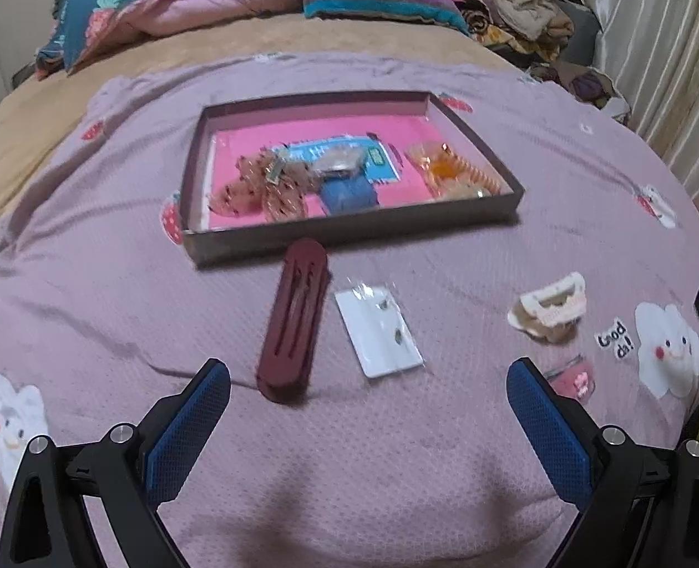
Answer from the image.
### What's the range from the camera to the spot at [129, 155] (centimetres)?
32 centimetres

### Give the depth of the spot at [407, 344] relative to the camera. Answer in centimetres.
22 centimetres

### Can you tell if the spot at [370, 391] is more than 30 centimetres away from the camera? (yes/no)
no

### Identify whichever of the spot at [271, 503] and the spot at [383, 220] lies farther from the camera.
the spot at [383, 220]

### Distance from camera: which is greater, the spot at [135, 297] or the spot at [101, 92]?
the spot at [101, 92]

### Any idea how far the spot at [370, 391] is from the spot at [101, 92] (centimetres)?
71 centimetres

